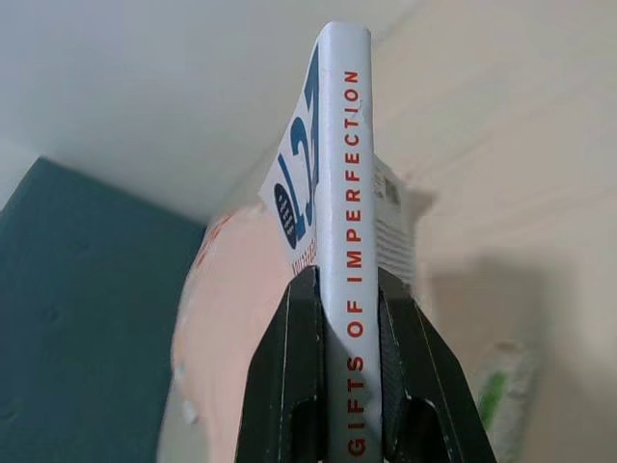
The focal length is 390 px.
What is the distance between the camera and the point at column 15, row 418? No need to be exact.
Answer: 85 cm
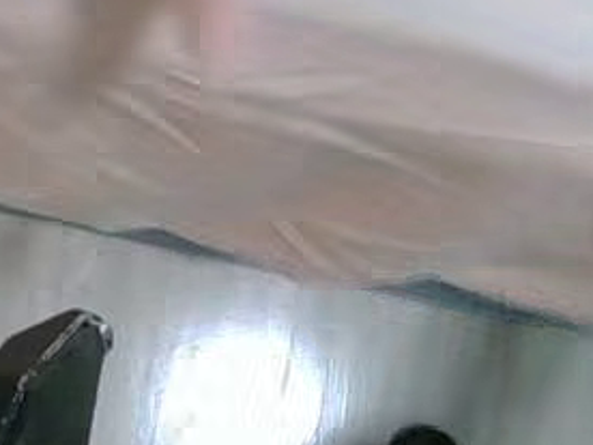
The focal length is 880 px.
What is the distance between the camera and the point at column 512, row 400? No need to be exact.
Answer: 72 cm
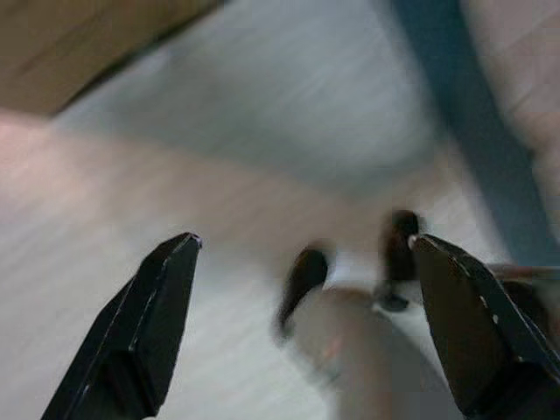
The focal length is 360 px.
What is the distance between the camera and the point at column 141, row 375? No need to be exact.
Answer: 7 cm
